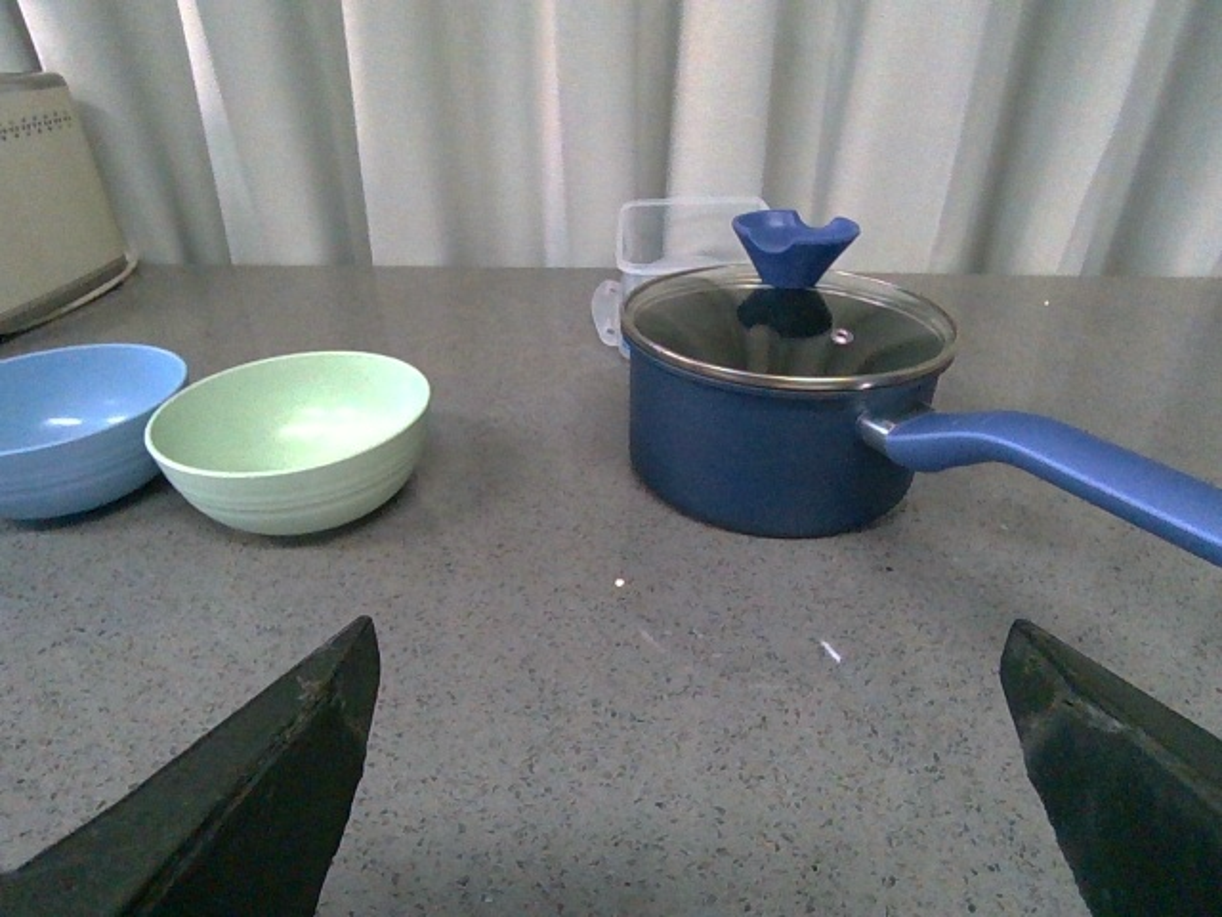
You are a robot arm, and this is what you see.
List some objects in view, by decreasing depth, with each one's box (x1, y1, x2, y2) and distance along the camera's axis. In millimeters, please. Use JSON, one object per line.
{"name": "clear plastic container", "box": [592, 197, 768, 357], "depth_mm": 768}
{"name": "beige container", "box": [0, 73, 134, 334], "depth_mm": 673}
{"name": "blue bowl", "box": [0, 344, 187, 520], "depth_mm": 456}
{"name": "light green bowl", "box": [145, 352, 430, 535], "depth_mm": 436}
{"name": "blue pot with lid", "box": [622, 210, 1222, 565], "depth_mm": 333}

